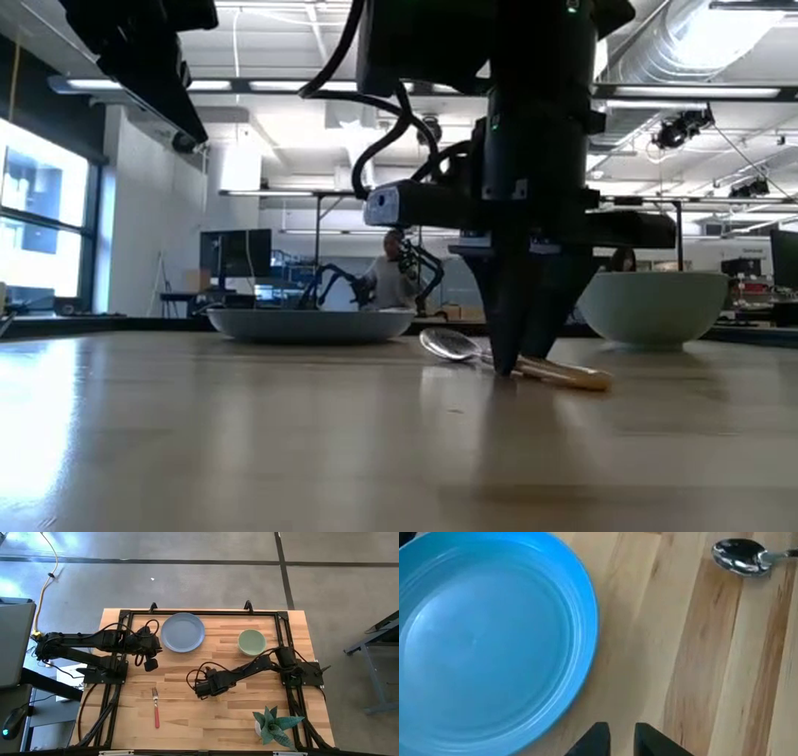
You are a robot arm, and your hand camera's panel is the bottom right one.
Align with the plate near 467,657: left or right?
left
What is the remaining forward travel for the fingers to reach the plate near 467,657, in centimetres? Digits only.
22.1
